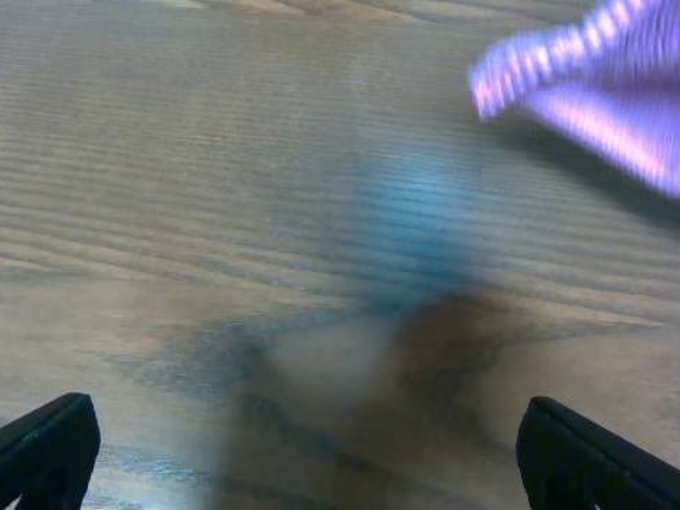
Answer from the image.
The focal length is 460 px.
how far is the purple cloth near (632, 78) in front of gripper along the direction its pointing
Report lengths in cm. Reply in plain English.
Ignoring sideways offset, the purple cloth near (632, 78) is ahead of the fingertips along the gripper's axis by 18.2 cm.

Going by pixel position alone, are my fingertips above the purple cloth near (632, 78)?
No.

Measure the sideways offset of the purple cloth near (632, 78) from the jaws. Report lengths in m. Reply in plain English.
The sideways correction needed to align the end effector with the purple cloth near (632, 78) is 0.171 m right.

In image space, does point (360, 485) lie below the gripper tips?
Yes.

